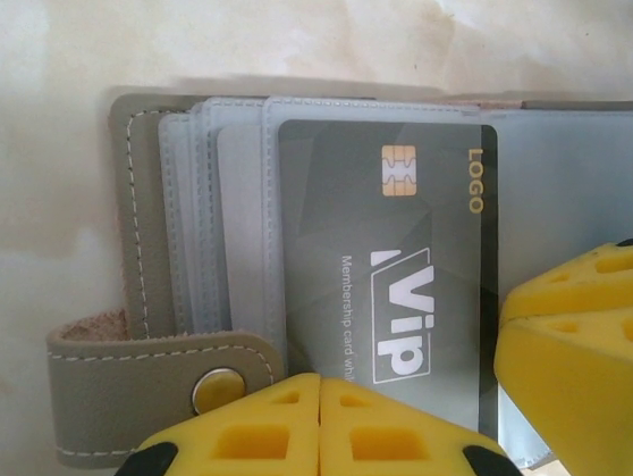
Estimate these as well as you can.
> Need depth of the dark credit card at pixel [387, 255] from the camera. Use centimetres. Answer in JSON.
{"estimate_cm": 9.7}
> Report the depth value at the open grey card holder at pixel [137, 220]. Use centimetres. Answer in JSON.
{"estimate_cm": 9.1}
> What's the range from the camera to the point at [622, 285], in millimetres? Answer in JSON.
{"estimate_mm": 96}
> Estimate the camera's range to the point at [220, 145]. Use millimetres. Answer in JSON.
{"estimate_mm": 86}
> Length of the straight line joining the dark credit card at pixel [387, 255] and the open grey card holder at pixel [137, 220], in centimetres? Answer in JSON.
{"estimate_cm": 5.3}
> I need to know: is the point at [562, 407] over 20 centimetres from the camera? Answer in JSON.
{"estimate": false}
